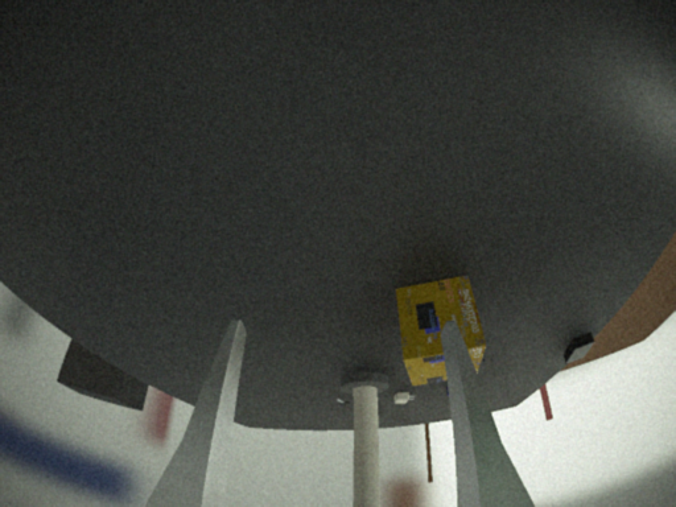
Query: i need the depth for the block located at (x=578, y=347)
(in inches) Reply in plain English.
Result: Seen from the camera, the block located at (x=578, y=347) lies at a depth of 16.9 in.
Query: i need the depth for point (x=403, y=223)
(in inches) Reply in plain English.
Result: Seen from the camera, point (x=403, y=223) lies at a depth of 9.3 in.
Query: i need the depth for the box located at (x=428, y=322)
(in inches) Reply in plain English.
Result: Seen from the camera, the box located at (x=428, y=322) lies at a depth of 10.6 in.
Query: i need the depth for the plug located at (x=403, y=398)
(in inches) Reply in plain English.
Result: Seen from the camera, the plug located at (x=403, y=398) lies at a depth of 23.9 in.
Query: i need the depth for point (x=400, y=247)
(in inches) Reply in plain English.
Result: Seen from the camera, point (x=400, y=247) lies at a depth of 10.2 in.
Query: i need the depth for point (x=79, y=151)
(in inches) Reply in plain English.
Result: Seen from the camera, point (x=79, y=151) lies at a depth of 6.8 in.
